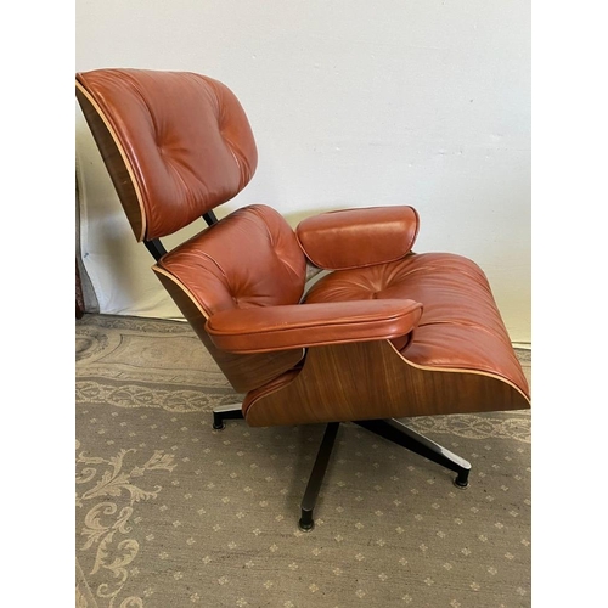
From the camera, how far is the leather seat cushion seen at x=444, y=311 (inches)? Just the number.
73.1

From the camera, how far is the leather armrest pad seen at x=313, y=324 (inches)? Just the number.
61.5

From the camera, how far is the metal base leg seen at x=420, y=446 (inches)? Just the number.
78.0

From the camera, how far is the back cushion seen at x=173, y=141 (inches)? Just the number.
70.6

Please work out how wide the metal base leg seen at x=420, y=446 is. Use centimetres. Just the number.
4.1

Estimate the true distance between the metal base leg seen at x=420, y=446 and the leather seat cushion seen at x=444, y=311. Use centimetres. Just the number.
33.5

